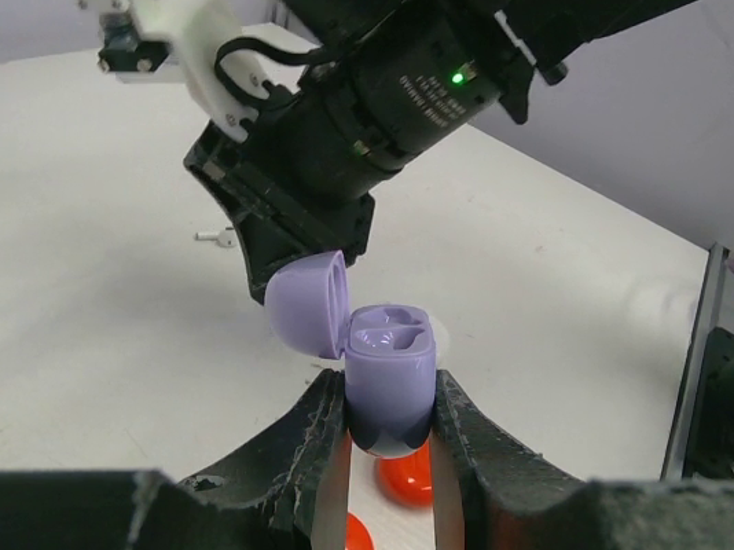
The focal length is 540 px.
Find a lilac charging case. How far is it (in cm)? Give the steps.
Position in the image: (385, 343)
Opposite edges: (304, 259), (428, 429)
Span in pixels = sqrt((428 - 304)^2 + (429 - 259)^2) = 210 px
Real span: about 4.7 cm
Distance from the camera = focal length * real span / span in pixels = 540 * 4.7 / 210 = 12.1 cm
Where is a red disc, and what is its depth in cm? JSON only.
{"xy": [358, 542], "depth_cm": 26.7}
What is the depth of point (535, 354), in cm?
43.6
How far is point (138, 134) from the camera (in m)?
0.505
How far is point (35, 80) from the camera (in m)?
0.520
